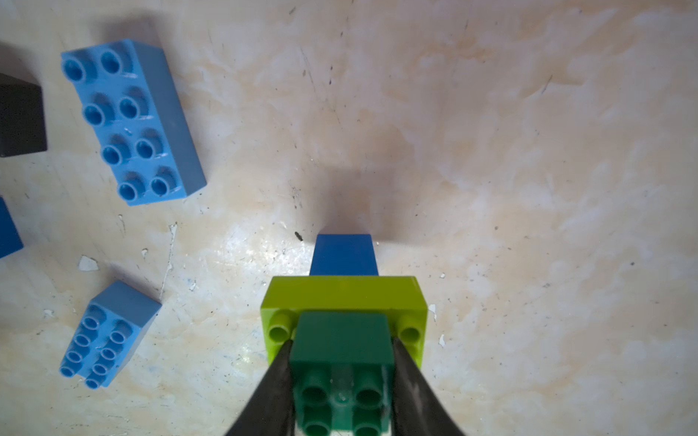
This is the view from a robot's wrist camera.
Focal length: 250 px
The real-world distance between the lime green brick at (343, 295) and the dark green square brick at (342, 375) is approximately 2.4 cm.
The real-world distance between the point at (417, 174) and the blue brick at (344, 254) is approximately 5.6 cm.
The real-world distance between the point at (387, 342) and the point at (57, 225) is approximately 20.2 cm.
